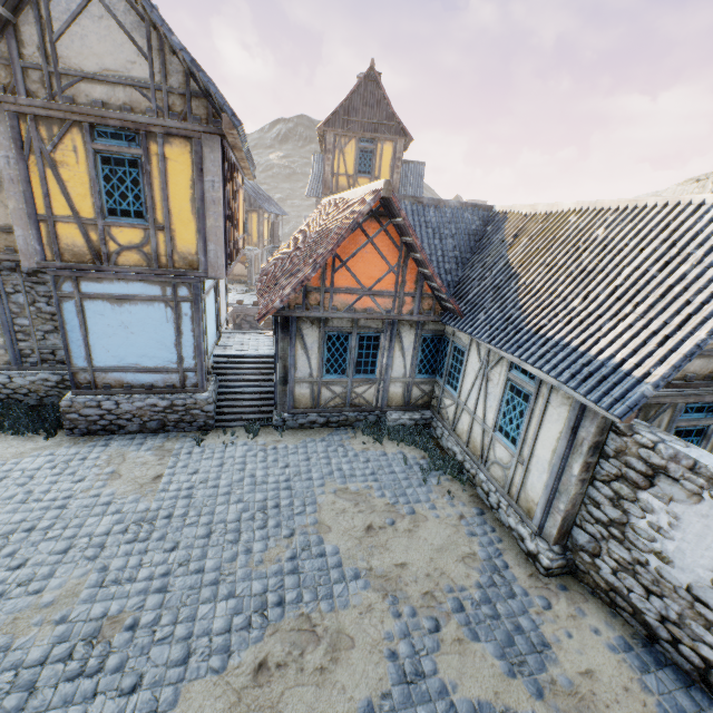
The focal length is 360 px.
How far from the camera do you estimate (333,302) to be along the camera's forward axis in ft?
28.2

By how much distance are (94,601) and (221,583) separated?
1.74 meters

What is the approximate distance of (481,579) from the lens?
20.0ft

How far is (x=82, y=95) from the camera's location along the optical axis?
6.82 meters

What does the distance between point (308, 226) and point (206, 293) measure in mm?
5622

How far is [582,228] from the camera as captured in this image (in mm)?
7609

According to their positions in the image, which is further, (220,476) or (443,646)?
(220,476)

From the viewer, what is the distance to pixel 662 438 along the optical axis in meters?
5.12

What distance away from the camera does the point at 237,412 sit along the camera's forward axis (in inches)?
394

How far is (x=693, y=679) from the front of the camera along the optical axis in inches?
195

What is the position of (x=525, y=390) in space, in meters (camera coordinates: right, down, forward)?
(3.30, 0.66, 6.96)

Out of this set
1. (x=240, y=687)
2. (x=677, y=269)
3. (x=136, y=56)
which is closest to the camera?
(x=240, y=687)

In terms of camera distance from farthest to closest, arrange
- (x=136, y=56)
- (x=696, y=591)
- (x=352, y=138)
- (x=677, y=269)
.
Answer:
1. (x=352, y=138)
2. (x=136, y=56)
3. (x=677, y=269)
4. (x=696, y=591)

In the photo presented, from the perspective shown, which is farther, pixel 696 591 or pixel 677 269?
pixel 677 269

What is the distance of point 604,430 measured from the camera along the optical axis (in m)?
5.66

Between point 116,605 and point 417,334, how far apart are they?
8214 millimetres

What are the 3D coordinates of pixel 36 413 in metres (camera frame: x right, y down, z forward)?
(-8.29, 1.48, 9.23)

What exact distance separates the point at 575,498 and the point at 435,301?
5223 millimetres

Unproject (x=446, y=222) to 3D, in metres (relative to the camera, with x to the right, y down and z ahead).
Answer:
(2.68, -4.01, 10.64)

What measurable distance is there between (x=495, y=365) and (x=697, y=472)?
3.74 metres

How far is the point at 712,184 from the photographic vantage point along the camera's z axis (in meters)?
32.8

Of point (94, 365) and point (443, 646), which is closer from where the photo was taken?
point (443, 646)

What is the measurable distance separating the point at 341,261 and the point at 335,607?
21.8 feet
